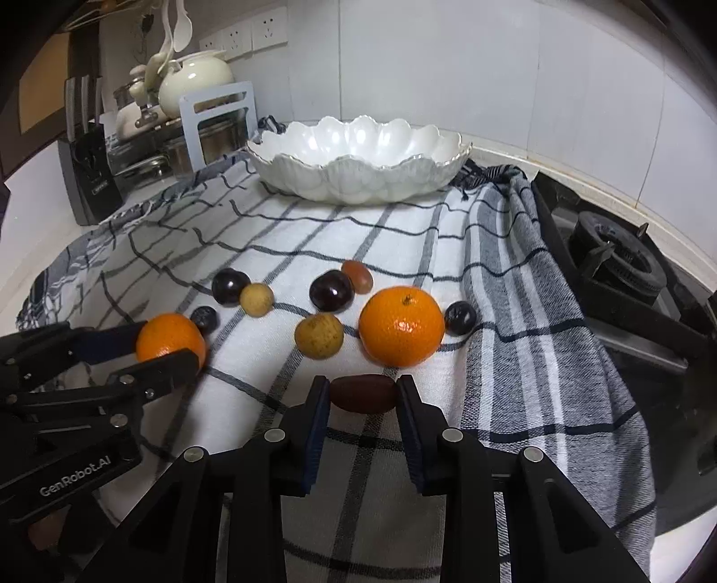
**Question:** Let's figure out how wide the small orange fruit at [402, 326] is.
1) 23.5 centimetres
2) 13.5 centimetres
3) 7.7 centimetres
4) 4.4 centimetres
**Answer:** 4

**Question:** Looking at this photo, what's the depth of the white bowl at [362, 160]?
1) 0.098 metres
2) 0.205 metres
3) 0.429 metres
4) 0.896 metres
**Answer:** 2

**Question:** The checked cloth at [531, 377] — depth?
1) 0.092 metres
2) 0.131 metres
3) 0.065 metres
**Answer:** 2

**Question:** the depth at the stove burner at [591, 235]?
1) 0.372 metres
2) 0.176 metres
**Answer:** 2

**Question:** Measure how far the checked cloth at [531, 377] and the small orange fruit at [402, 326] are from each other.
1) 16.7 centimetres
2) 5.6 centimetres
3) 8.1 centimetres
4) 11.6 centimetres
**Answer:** 3

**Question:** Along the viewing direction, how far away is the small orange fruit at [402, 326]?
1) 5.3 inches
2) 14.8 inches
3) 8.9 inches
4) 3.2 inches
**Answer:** 1

